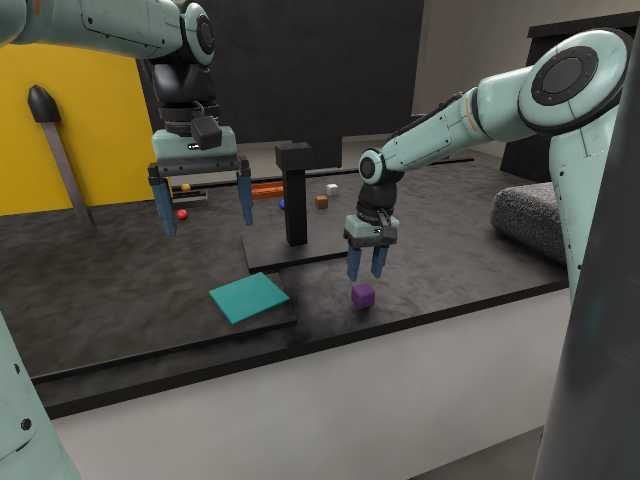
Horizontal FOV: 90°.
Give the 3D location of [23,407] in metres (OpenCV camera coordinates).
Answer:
(-0.113, 0.064, 0.123)

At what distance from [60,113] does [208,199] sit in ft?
1.727

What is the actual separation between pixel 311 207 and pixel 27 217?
1.017 metres

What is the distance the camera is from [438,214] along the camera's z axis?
1139mm

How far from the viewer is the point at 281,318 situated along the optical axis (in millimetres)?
638

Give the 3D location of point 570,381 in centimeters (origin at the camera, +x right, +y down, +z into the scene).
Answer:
(5.3, 3.0, 6.8)

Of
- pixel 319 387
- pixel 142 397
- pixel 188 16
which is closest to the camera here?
pixel 188 16

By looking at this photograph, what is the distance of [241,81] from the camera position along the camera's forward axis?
0.665 m

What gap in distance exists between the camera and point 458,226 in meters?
1.049

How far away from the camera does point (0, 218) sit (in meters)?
1.149

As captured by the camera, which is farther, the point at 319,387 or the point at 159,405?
the point at 319,387

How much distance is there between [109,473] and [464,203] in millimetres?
1288

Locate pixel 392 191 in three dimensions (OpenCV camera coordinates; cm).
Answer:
(13.0, -8.7, 57.9)

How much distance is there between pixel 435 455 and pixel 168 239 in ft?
3.635

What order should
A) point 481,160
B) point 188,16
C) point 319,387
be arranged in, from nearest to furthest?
point 188,16
point 319,387
point 481,160

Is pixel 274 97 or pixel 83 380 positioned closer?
pixel 83 380

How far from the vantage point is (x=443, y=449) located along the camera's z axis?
1064 mm

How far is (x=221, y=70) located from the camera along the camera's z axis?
64.6 cm

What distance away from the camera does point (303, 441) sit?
0.804 m

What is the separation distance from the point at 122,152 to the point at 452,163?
154.9 cm

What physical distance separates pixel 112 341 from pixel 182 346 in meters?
0.131

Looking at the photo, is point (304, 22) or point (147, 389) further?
point (304, 22)

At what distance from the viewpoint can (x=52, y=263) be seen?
0.869 meters
